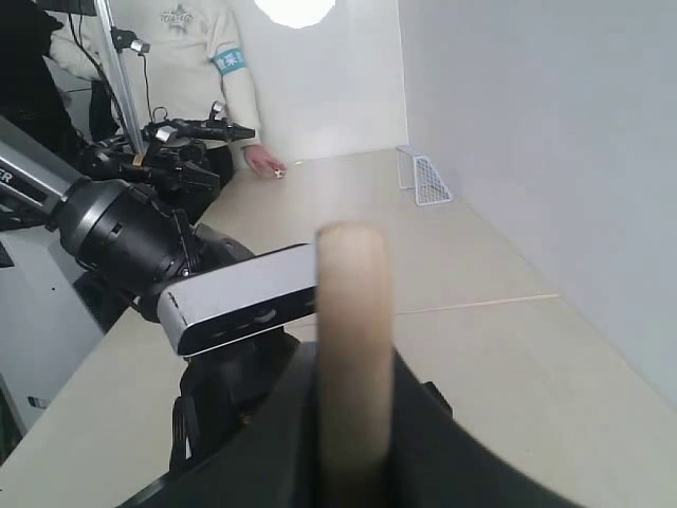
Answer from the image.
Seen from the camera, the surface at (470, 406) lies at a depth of 56.0 cm.
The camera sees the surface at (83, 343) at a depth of 137.2 cm.
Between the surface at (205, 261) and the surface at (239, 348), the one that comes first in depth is the surface at (239, 348).
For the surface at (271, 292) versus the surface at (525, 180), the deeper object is the surface at (525, 180).
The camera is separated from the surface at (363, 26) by 184.2 cm.
